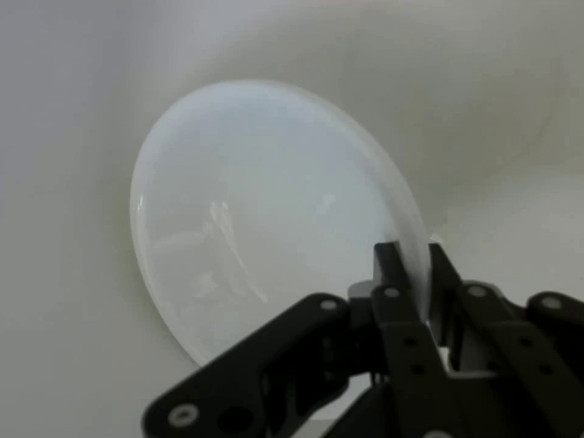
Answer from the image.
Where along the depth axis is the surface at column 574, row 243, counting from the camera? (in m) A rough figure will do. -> From the viewpoint of this photo, the surface at column 574, row 243 is 0.17 meters away.
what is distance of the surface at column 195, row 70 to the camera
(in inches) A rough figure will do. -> The surface at column 195, row 70 appears at a camera distance of 8 inches.
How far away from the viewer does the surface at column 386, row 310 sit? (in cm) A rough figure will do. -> In camera coordinates, the surface at column 386, row 310 has a depth of 12 centimeters.
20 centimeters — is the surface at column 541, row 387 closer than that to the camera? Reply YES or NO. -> YES.
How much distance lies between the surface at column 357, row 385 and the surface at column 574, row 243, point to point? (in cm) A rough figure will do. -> The distance from the surface at column 357, row 385 to the surface at column 574, row 243 is 11 centimeters.
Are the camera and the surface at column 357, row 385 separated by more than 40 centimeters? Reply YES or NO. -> NO.
